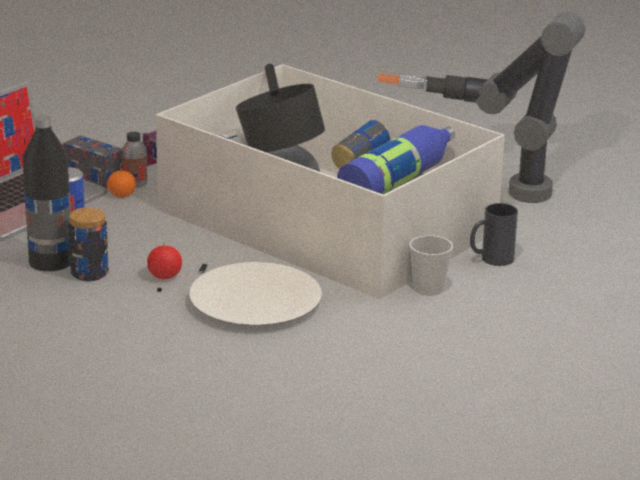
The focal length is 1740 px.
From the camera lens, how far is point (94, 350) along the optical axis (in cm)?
316.4

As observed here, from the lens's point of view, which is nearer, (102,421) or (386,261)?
(102,421)

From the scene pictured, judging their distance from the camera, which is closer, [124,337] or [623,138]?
[124,337]

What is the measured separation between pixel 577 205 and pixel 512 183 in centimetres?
14.8

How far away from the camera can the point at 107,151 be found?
3.787 m

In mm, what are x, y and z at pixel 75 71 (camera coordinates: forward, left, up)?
(4428, 623, 430)

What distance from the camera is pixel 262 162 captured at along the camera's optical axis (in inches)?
135.59

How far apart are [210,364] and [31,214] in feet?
1.736

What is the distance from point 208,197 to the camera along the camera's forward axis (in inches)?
141.06

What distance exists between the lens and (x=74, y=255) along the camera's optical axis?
3.382 m

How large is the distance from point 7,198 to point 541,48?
1177mm

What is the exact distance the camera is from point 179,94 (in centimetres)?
429.9

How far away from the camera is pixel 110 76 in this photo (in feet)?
14.440

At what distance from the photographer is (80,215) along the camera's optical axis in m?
3.371

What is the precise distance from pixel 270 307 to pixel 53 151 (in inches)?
20.28

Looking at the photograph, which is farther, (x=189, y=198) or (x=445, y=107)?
(x=445, y=107)

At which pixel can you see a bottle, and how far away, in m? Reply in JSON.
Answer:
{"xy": [46, 198], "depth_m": 3.367}

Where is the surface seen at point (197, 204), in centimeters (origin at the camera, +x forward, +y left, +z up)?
(361.2, 25.5, 7.4)

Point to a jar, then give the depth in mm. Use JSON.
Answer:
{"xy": [88, 244], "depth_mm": 3362}
